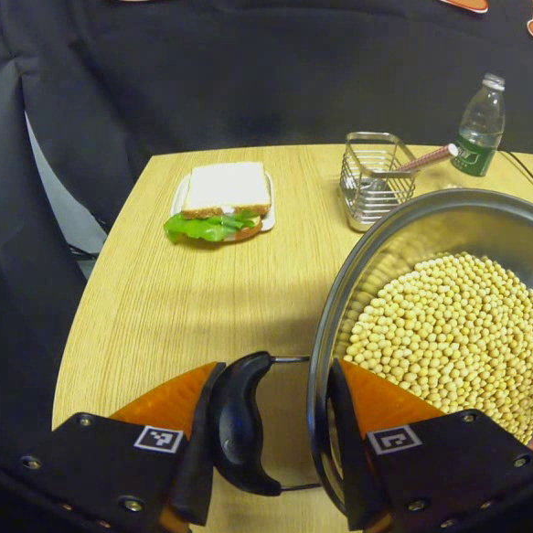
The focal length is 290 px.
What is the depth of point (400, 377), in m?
0.148
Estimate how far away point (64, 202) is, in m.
0.652
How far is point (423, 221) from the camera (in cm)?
18.0
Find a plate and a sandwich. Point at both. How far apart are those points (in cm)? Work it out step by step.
Plate: at (265, 227), depth ≈ 36.2 cm
Sandwich: at (229, 197), depth ≈ 34.8 cm
Gap across the image ≈ 6.0 cm
Depth gap = 36.2 - 34.8 = 1.4 cm
Distance = √(gap across the image² + depth gap²) = √(6.0² + 1.4²) = 6.2 cm
